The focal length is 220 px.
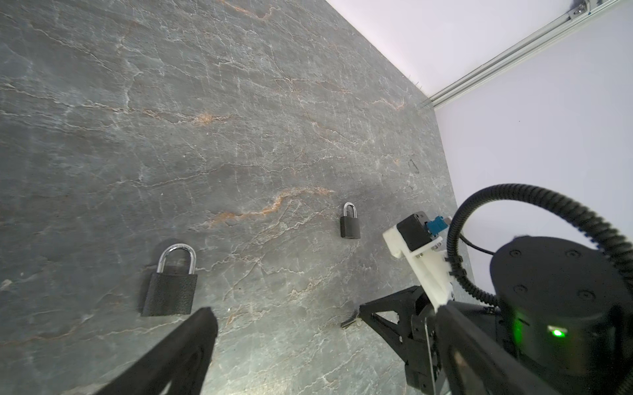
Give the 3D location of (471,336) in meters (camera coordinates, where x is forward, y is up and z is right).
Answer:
(0.075, -0.045, 0.050)

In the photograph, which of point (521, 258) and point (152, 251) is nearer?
point (521, 258)

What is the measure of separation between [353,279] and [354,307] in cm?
3.4

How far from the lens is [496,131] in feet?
2.153

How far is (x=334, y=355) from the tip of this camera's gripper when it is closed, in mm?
209

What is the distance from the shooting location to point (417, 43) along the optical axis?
612mm

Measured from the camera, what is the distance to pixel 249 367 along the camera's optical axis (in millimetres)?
201

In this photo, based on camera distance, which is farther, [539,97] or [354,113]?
[539,97]

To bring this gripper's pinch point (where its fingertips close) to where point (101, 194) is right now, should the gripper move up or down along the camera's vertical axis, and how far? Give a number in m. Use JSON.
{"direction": "up", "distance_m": 0.051}

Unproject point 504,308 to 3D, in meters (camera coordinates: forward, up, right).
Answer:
(0.143, -0.069, 0.118)

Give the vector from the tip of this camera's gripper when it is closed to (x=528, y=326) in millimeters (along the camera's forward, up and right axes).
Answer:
(36, -21, 122)

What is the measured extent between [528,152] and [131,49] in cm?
82.9

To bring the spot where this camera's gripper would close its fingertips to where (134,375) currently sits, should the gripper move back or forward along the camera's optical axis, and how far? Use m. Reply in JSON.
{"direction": "back", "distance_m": 0.032}

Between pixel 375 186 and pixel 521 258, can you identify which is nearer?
pixel 521 258

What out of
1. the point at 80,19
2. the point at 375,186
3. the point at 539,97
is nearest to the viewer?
the point at 80,19

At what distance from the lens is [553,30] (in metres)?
0.580

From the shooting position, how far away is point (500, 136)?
2.114ft

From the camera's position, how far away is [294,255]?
0.261 meters

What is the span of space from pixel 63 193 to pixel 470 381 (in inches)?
9.95

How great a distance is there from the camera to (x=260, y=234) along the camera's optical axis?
0.241 m

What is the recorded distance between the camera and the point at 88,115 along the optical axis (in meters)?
0.175

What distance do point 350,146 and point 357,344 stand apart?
279 millimetres

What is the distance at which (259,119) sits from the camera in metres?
0.279

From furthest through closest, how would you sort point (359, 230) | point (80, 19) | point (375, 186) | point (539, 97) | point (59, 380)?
point (539, 97), point (375, 186), point (359, 230), point (80, 19), point (59, 380)

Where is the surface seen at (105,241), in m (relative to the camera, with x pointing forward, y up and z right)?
(0.163, -0.032, -0.158)

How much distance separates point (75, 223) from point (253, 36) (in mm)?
283

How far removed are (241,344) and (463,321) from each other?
192 millimetres
